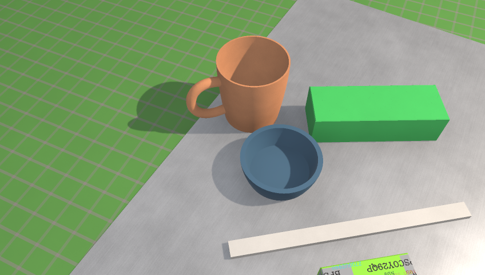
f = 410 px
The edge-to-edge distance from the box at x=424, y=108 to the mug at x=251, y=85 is 1.0 inches.
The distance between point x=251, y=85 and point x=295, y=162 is 4.2 inches.
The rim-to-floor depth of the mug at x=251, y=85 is 2.9 inches.
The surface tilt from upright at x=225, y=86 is 2 degrees.
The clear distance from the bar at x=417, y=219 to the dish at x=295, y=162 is 1.2 inches.
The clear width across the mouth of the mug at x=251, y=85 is 2.7 inches.
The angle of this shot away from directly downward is 37 degrees.
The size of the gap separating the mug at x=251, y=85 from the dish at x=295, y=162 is 0.4 inches.
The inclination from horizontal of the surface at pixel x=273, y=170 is 0 degrees.
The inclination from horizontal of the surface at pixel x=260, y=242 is 0 degrees.
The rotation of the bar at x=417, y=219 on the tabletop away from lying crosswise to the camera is 10 degrees.
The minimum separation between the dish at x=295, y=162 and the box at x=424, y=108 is 0.3 inches.
